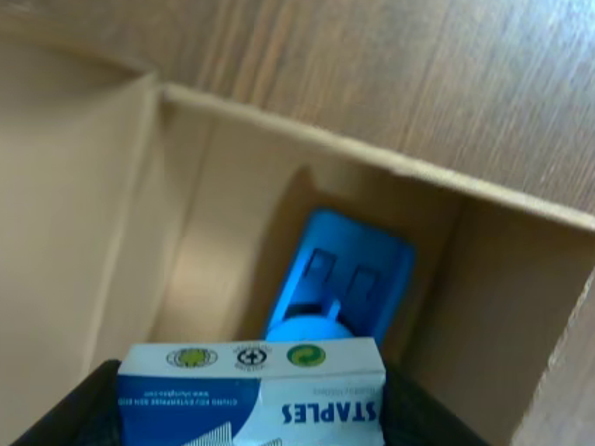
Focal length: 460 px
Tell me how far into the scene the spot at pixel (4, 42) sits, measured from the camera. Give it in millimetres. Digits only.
124
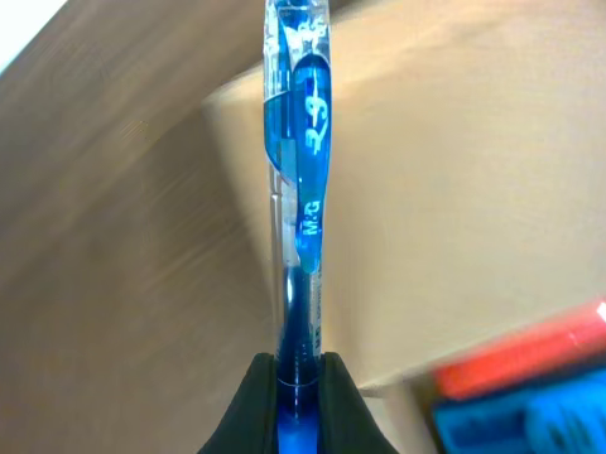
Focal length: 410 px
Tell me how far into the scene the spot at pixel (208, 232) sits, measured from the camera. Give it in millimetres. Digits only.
304
